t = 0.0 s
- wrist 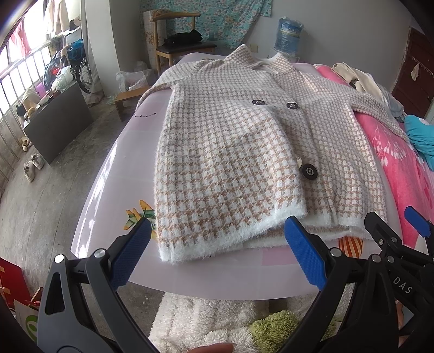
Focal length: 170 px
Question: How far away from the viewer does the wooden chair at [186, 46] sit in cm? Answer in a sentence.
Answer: The scene depth at the wooden chair at [186, 46] is 92.1 cm.

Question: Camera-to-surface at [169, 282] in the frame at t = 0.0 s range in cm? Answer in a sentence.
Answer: Seen from the camera, the surface at [169, 282] in the frame at t = 0.0 s lies at a depth of 15.1 cm.

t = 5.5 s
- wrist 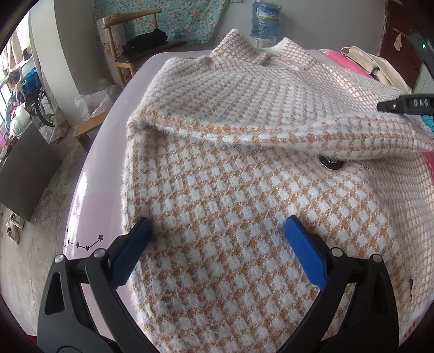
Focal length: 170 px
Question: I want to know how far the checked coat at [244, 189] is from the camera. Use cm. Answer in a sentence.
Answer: Looking through the camera, the checked coat at [244, 189] is about 11.6 cm away.

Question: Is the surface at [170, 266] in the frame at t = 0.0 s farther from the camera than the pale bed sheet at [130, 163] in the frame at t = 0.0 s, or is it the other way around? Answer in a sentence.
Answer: Measured from the camera, the farther of the surface at [170, 266] in the frame at t = 0.0 s and the pale bed sheet at [130, 163] in the frame at t = 0.0 s is the pale bed sheet at [130, 163] in the frame at t = 0.0 s.

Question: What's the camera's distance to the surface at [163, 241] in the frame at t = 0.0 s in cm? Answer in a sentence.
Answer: The surface at [163, 241] in the frame at t = 0.0 s has a depth from the camera of 16.2 cm.

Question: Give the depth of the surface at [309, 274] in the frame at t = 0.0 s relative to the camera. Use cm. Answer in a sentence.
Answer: The distance from the camera to the surface at [309, 274] in the frame at t = 0.0 s is 6.6 cm.

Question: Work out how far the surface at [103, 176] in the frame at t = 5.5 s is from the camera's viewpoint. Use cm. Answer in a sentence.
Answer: The distance from the camera to the surface at [103, 176] in the frame at t = 5.5 s is 12.7 cm.

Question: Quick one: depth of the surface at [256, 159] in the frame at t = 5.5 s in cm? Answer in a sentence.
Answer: The surface at [256, 159] in the frame at t = 5.5 s is at a depth of 12.9 cm.

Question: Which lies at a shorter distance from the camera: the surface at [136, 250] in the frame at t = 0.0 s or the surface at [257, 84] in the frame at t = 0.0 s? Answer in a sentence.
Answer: Comparing the surface at [136, 250] in the frame at t = 0.0 s and the surface at [257, 84] in the frame at t = 0.0 s, the smaller distance from the camera belongs to the surface at [136, 250] in the frame at t = 0.0 s.

